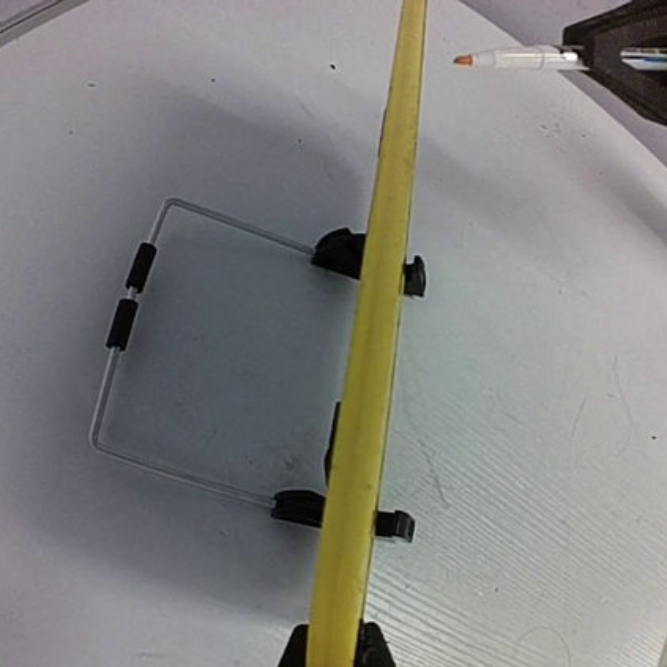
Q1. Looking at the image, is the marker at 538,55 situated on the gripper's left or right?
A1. Relative to the gripper, the marker at 538,55 is on the right.

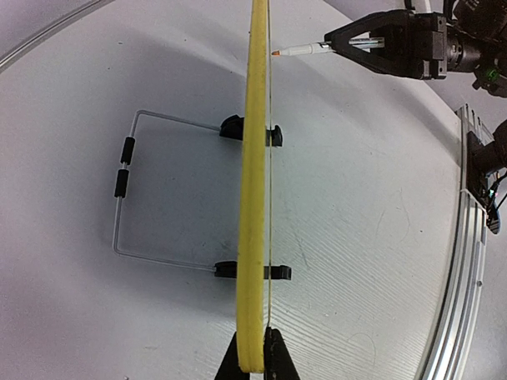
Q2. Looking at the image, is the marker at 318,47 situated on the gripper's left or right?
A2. Relative to the gripper, the marker at 318,47 is on the right.

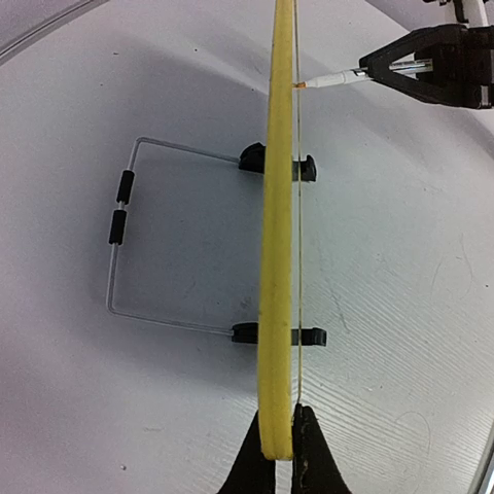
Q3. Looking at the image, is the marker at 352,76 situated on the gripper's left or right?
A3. Relative to the gripper, the marker at 352,76 is on the right.

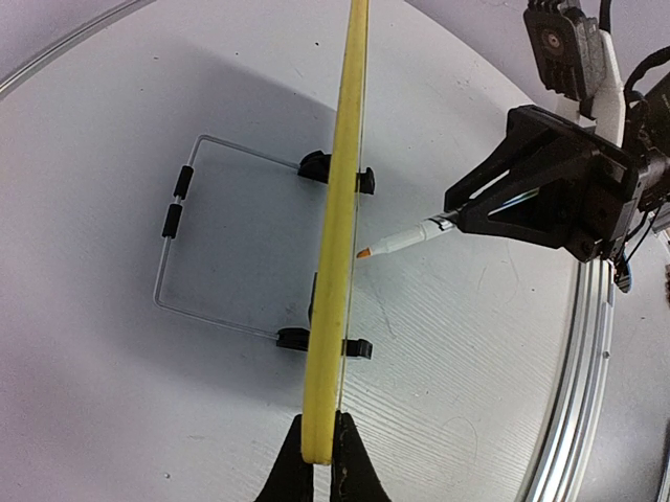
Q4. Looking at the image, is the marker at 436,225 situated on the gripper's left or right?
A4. Relative to the gripper, the marker at 436,225 is on the right.

